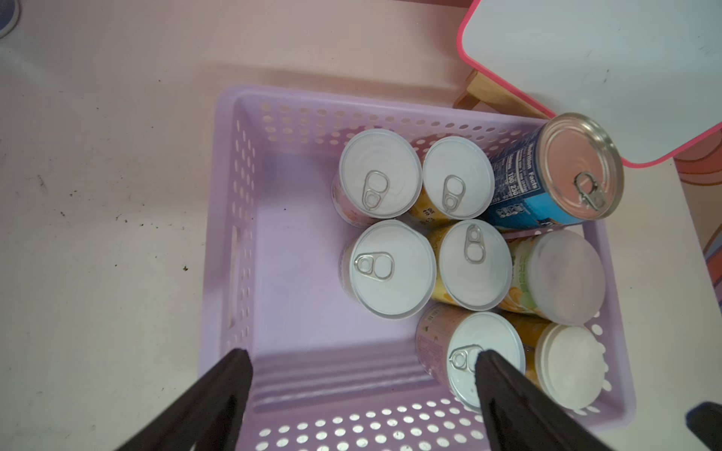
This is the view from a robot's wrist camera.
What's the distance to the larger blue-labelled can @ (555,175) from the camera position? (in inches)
Looks like 7.8 inches.
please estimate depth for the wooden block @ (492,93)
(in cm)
About 27.0 centimetres from the camera.
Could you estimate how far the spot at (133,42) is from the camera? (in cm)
It's roughly 25.0 centimetres from the lens.
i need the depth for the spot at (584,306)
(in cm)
It's about 21.4 centimetres away.
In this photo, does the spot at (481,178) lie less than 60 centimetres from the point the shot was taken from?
yes
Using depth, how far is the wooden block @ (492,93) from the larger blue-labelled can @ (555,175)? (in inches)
That's roughly 4.7 inches.
